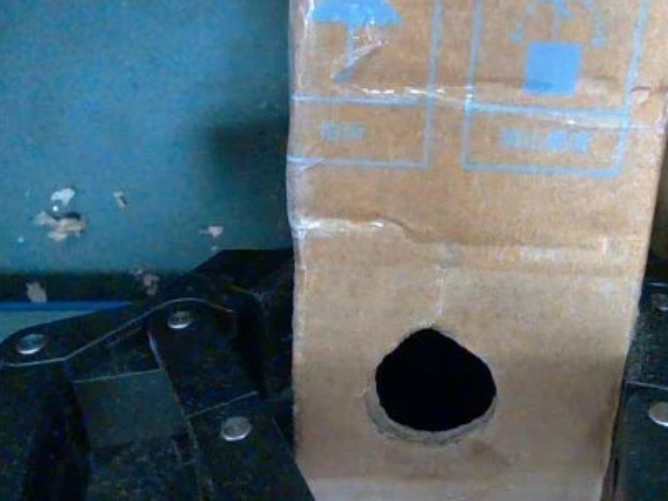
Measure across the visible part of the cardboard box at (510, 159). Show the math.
Actual span ≈ 5.0 cm
Edges: (290, 158), (660, 160)
Span in pixels = √((660 - 290)² + (160 - 158)²) = 370 px
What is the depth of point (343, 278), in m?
0.102
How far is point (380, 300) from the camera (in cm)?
10.3
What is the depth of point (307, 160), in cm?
9.8
